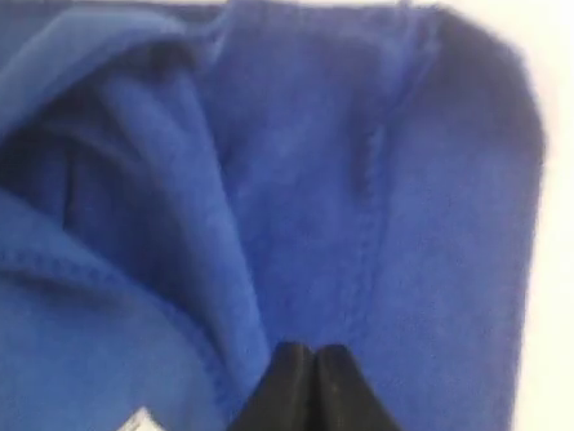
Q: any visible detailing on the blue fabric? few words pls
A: stitched seam lines
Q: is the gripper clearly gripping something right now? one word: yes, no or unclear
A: Unclear
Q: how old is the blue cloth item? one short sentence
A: Can't tell its age from a photo.
Q: Could you work out the distance between the blue towel at x=285, y=199 and the point at x=479, y=422? Roughly is fine.
A: Roughly 3 in.
